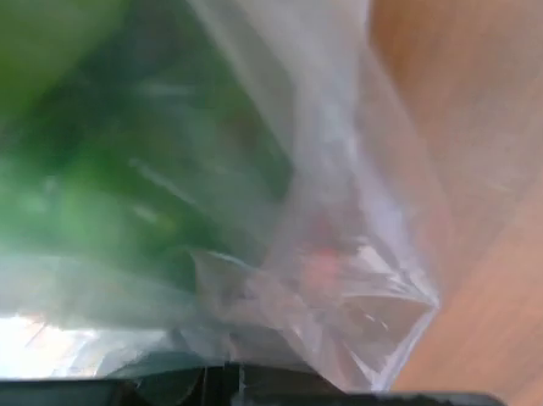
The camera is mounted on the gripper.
(1) Is it the point at (84, 18) or the point at (535, 355) that's farther from the camera?
Solution: The point at (535, 355)
(2) quick check: the point at (338, 299) or the point at (393, 93) closer to cam?
Solution: The point at (393, 93)
(3) distance from camera to the point at (0, 179) (inches)?
Solution: ~6.5 inches
(4) How much distance separates the camera from the point at (55, 263) (inches)?
Solution: ~7.0 inches
(5) Report the depth value at the point at (487, 387). Measure in inches.
Solution: ~7.2 inches
(6) Q: distance between the point at (338, 299) and the point at (0, 179) (inches)?
Solution: ~4.9 inches
